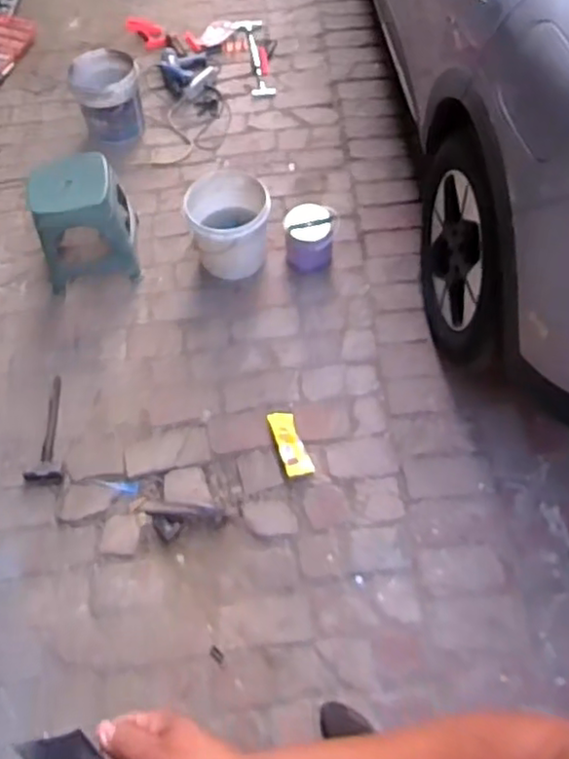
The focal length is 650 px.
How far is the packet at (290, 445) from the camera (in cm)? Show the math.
Endpoints: (279, 412), (302, 477)
Physical size ≈ 19.3 cm
Size in the image = sqrt((302 - 279)^2 + (477 - 412)^2) = 69 px
Depth = focal length * physical size / size in the image = 650 * 19.3 / 69 = 181.8 cm
